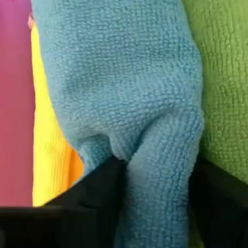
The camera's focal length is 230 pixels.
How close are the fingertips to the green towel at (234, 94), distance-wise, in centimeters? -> around 4.7 cm
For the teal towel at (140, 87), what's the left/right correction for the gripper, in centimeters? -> 0.8 cm to the left
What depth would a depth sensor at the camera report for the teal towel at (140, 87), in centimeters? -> around 8.7 cm
